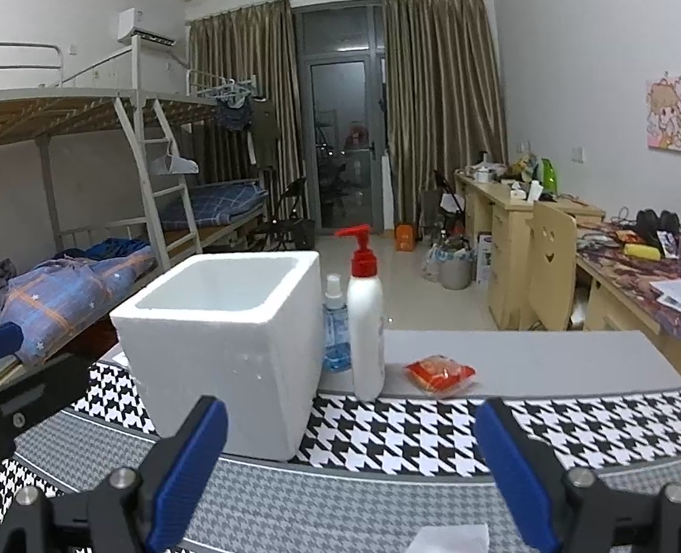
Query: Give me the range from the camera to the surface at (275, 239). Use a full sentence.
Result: The surface at (275, 239) has a depth from the camera of 356.3 centimetres.
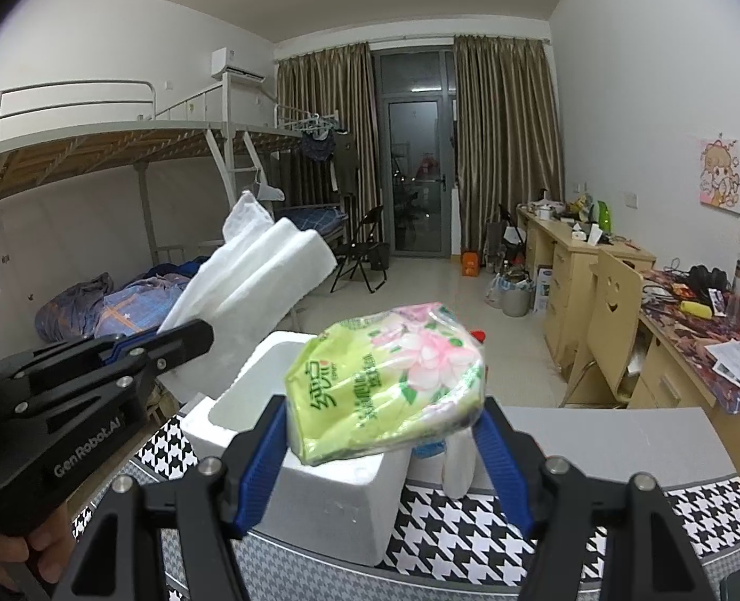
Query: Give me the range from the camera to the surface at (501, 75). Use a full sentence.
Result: The surface at (501, 75) has a depth from the camera of 275.9 centimetres.
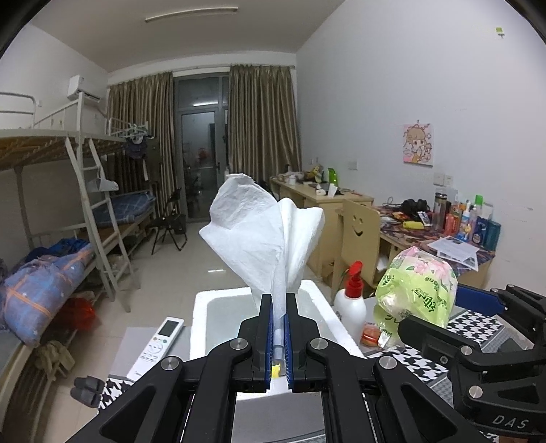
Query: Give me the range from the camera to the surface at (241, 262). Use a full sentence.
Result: The surface at (241, 262) has a depth from the camera of 13.3 centimetres.
